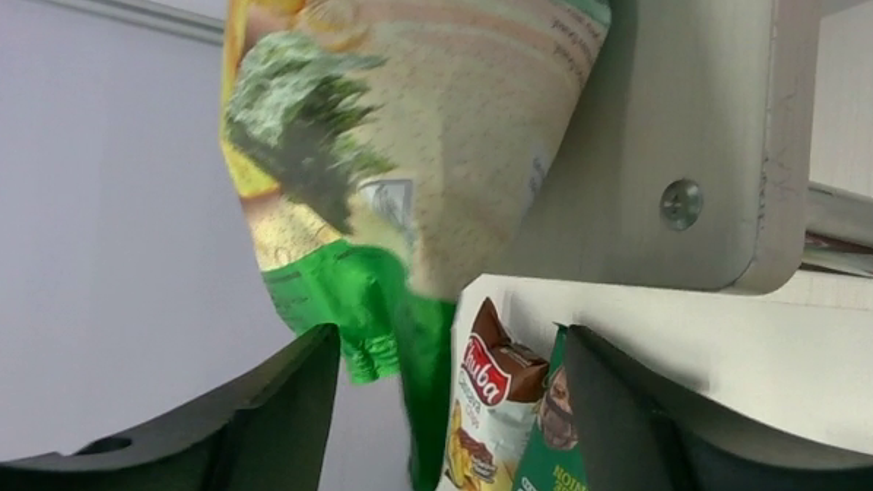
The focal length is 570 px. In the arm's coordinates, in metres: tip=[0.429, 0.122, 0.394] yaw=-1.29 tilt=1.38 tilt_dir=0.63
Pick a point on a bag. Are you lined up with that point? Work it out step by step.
Bag: at (410, 46)
Going straight down, the gripper lands at: (556, 344)
Offset right in the picture: about 0.055 m, ignoring height (the point only appears left of the landing spot because of the viewpoint)
Offset up in the picture: about 0.038 m
Picture right, in the arm's axes = (cos(yaw), sin(yaw)) = (cos(-1.29), sin(-1.29)) = (0.277, -0.961)
Picture up, in the arm's axes = (-sin(yaw), cos(yaw)) = (0.961, 0.277)
Move = offset right * picture right + offset up * picture up = 0.055 * (0.277, -0.961) + 0.038 * (0.961, 0.277) = (0.052, -0.042) m
New position = tip + move = (0.429, 0.122) + (0.052, -0.042) = (0.481, 0.080) m
Length of the move = sqrt(0.052^2 + (-0.042)^2) = 0.067 m
Lined up (within 0.02 m)? 0.067 >= 0.02, so no
